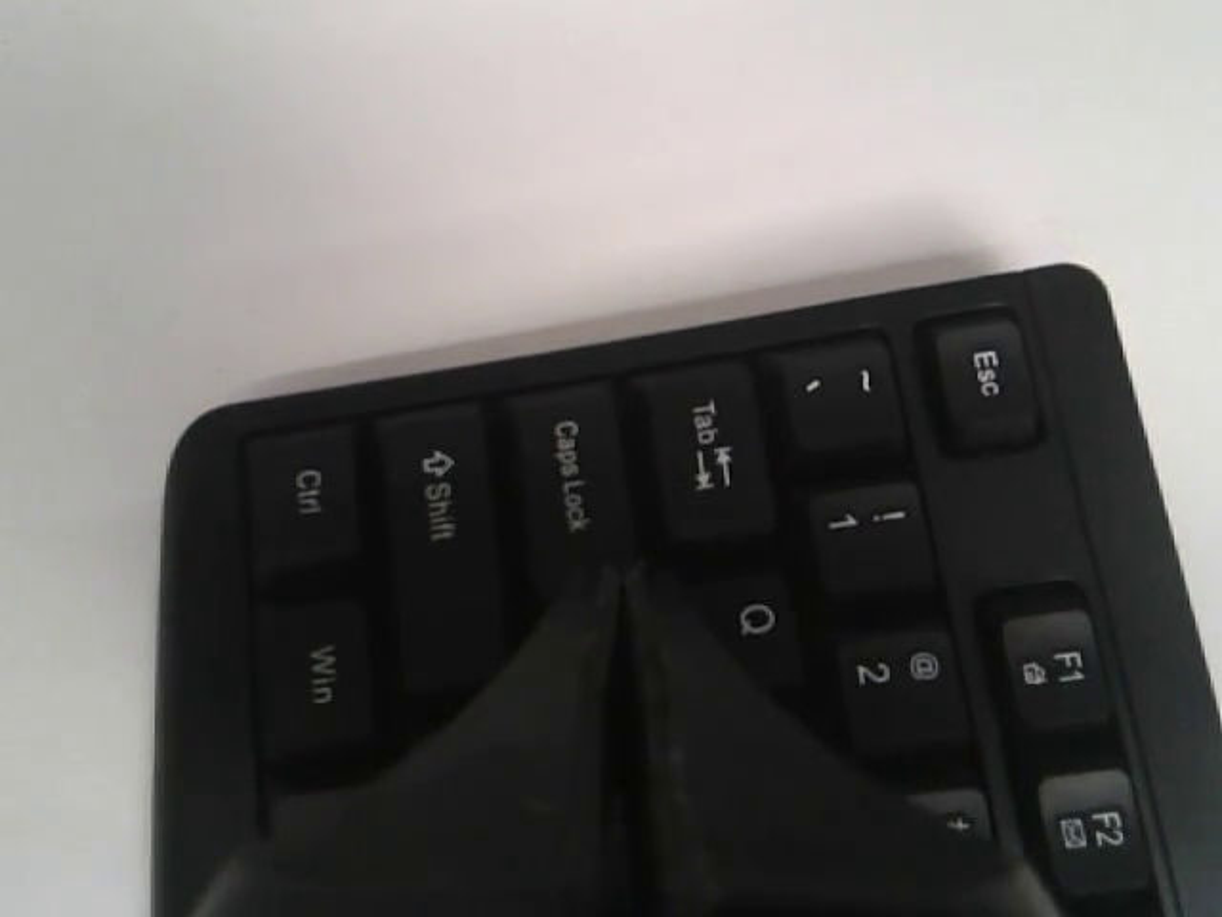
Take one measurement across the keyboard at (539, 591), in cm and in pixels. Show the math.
Real size ≈ 14.0 cm
Edge pixels: (163, 591), (1184, 591)
Apparent size = 1184 - 163 = 1021 px
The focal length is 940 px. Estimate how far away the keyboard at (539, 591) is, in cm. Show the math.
Depth = focal length * real size / apparent size = 940 * 14.0 / 1021 = 12.9 cm
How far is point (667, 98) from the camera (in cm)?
16.2
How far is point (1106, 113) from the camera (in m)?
0.155
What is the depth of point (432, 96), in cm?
16.5
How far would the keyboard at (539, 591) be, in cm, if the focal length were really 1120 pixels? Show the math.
Depth = focal length * real size / apparent size = 1120 * 14.0 / 1021 = 15.4 cm
